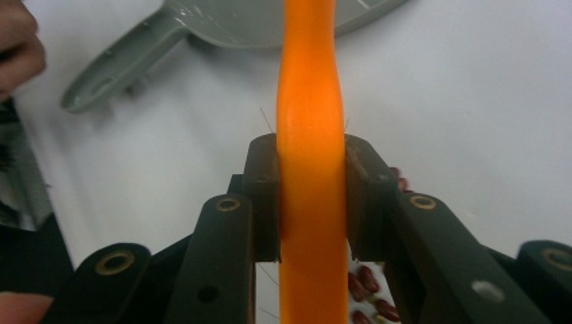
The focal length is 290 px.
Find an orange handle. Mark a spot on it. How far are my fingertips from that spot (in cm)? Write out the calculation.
Where the fingertips would meet: pixel (308, 178), depth ≈ 11.2 cm
Orange handle: pixel (310, 111), depth ≈ 7.7 cm
Ahead = object depth − fingertip depth = 7.7 − 11.2 = -3.5 cm
Right of the fingertips ≈ -0.2 cm
Down from the fingertips ≈ -2.0 cm
Straight-line distance = √(ahead² + right² + down²) = √((-3.5)² + (-0.2)² + (-2.0)²) = 4.0 cm
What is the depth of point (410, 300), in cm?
6.6
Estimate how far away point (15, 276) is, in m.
0.231
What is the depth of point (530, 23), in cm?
17.9
